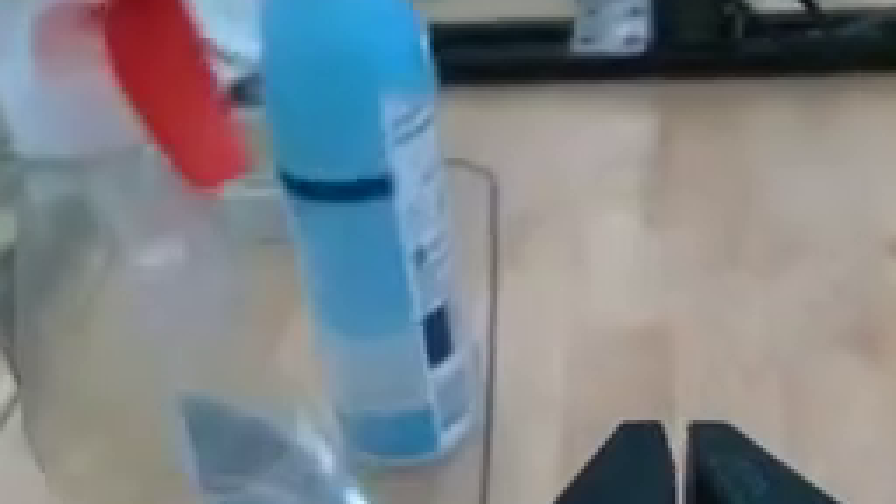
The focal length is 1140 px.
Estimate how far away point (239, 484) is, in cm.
26.6
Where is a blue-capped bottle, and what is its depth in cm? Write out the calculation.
Location: (348, 71)
Edge pixels: (270, 149), (434, 117)
Size in the image = sqrt((434 - 270)**2 + (149 - 117)**2) = 167 px
Physical size ~ 5.7 cm
Depth = focal length * physical size / size in the image = 1140 * 5.7 / 167 = 38.9 cm
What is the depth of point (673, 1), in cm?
76.5
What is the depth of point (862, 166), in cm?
64.8
